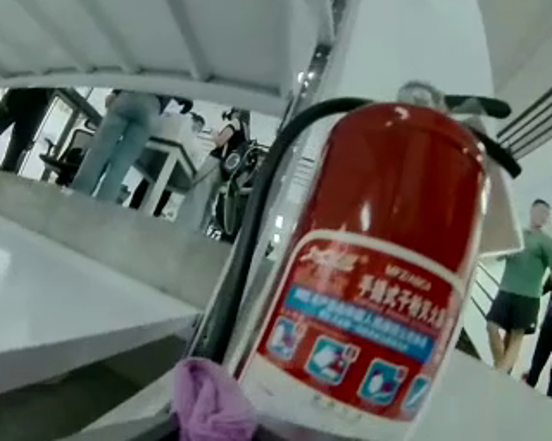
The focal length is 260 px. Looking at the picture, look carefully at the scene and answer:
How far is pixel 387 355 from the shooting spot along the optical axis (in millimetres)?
115

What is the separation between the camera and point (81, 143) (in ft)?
8.16

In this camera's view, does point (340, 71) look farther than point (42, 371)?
Yes

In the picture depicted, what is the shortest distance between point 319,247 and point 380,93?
0.860 feet

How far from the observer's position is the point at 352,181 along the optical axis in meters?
0.16

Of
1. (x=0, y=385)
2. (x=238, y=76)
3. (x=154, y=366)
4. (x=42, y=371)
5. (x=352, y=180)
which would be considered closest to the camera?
(x=0, y=385)

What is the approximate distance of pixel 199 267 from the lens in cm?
42.0

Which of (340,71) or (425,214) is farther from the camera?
(340,71)

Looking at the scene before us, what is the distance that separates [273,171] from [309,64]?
0.42 m

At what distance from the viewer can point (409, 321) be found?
0.12 meters

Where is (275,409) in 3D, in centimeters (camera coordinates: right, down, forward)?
(0.4, 9.7, 11.4)

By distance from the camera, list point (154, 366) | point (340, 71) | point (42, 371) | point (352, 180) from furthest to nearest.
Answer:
point (154, 366) > point (340, 71) > point (352, 180) > point (42, 371)

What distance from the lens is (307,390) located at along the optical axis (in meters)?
0.11

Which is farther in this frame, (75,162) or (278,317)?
(75,162)

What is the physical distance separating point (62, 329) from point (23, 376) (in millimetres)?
41

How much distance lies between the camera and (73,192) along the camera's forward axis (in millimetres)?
463

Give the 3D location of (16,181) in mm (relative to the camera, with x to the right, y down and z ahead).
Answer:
(-649, -146, 478)

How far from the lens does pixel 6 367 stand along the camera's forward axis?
2.38 inches

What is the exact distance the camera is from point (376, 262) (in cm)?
13.0

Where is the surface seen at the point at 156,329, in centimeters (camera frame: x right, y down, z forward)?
(-11.5, 10.5, 21.9)

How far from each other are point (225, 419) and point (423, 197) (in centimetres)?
14.3

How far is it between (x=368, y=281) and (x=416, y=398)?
0.07 meters

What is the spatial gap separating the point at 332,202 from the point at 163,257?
35.7 centimetres
